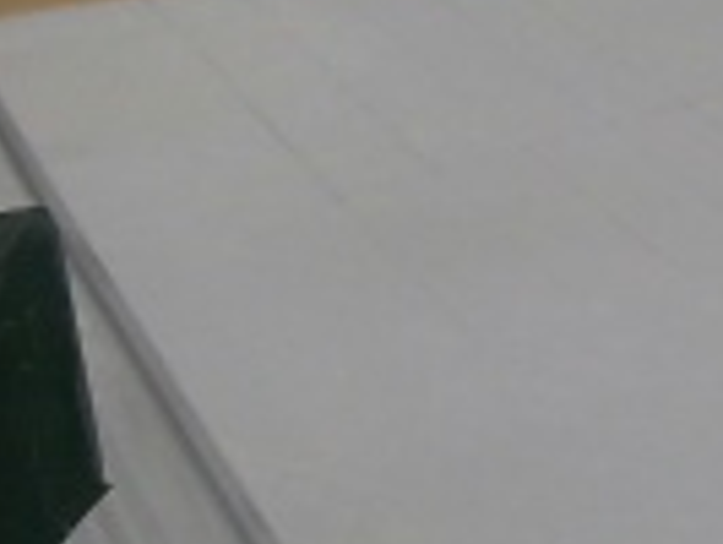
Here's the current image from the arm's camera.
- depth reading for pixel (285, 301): 11 in
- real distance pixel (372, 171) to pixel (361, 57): 3 in
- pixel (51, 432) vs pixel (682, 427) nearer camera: pixel (51, 432)
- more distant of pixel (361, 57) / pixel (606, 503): pixel (361, 57)
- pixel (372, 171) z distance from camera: 13 in
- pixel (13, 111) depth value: 15 in
